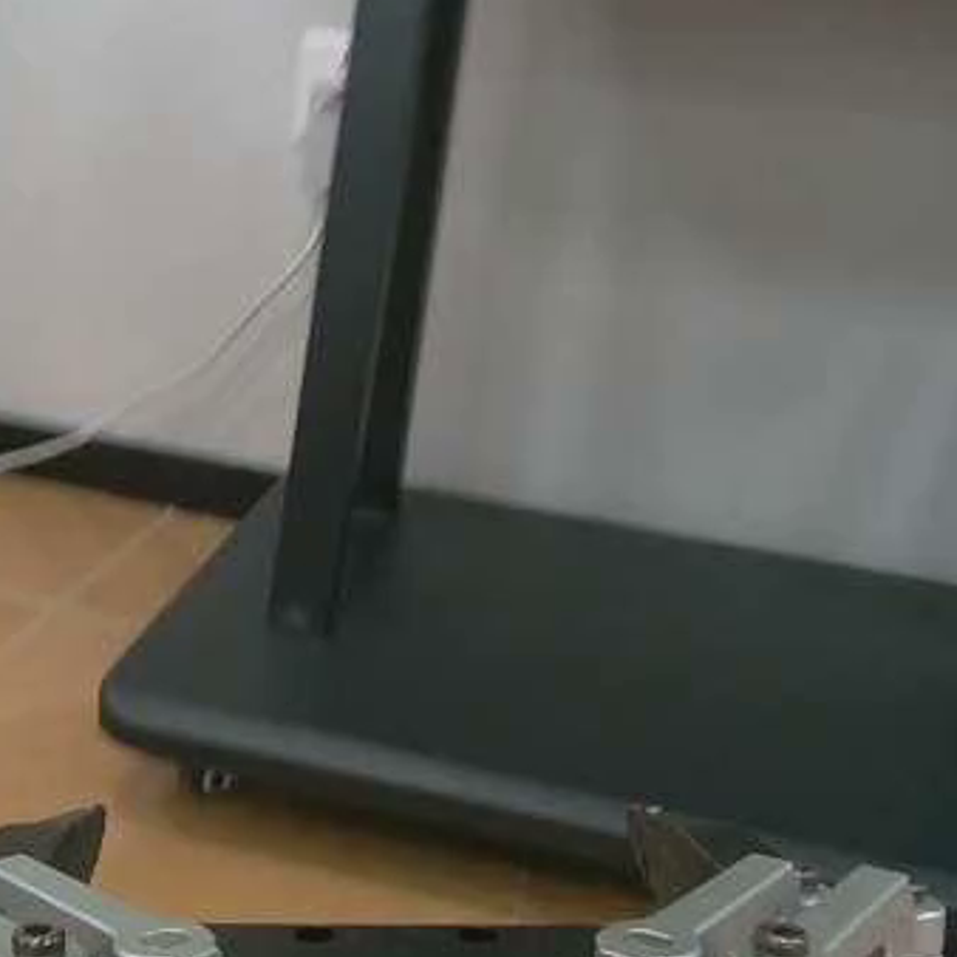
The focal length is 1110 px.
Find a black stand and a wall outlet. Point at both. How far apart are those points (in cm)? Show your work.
Black stand: at (519, 678), depth ≈ 66.7 cm
Wall outlet: at (318, 86), depth ≈ 86.9 cm
Difference across the image ≈ 46.3 cm
Depth difference = 86.9 − 66.7 = 20.2 cm
Straight-line distance = √(difference across the image² + depth difference²) = √(46.3² + 20.2²) = 50.5 cm
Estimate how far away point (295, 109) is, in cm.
89.3
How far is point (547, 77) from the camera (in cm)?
84.0
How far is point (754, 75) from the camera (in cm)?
80.0
